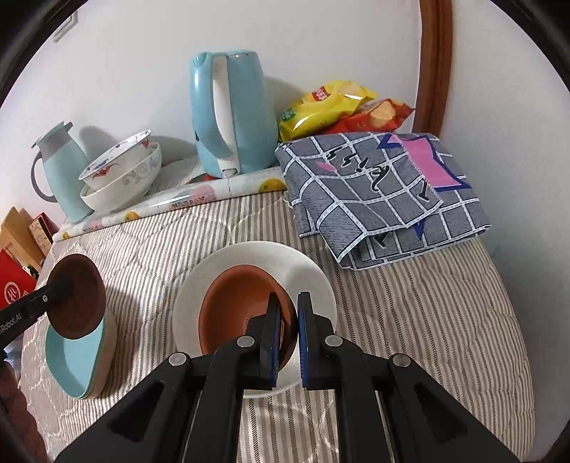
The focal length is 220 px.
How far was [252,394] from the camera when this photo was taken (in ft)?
0.360

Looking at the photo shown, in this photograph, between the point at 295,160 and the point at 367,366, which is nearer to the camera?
the point at 367,366

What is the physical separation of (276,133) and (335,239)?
22.9 centimetres

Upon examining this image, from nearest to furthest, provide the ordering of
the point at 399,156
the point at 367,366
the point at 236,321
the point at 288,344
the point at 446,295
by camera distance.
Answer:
the point at 367,366 → the point at 288,344 → the point at 236,321 → the point at 446,295 → the point at 399,156

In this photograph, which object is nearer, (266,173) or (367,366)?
(367,366)

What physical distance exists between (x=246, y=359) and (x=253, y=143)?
0.301m

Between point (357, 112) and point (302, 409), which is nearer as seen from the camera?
point (302, 409)

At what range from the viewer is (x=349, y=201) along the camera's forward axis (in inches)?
8.27

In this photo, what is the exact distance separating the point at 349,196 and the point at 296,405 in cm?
20.7

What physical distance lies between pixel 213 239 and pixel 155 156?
218 mm

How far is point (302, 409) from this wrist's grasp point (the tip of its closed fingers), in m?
0.104

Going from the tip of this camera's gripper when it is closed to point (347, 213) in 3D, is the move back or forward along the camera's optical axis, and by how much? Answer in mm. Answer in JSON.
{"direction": "forward", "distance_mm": 64}

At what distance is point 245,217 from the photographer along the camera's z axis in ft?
0.951

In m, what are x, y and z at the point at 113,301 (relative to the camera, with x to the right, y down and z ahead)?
(-0.236, 0.079, 0.218)

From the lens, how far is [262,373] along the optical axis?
6.5 cm

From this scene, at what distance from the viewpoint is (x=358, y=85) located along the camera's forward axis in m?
0.290

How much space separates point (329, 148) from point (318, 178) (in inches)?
2.64

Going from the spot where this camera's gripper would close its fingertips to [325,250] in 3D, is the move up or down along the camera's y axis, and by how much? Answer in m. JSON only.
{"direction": "up", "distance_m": 0.027}

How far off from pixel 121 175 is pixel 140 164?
0.140 ft

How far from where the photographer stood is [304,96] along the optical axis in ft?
1.248

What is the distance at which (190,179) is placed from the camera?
369 millimetres

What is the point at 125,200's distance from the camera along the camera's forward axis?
30.0 cm

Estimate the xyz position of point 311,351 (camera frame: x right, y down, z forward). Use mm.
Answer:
(8, 41, 75)

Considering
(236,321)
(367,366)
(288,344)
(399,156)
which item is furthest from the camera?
(399,156)

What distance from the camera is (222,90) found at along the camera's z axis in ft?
0.753

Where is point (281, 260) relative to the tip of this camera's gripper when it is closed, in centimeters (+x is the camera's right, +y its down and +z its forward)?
(-0.7, -2.2, 5.1)

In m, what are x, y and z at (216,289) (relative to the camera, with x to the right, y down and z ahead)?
(-0.044, 0.028, 0.125)
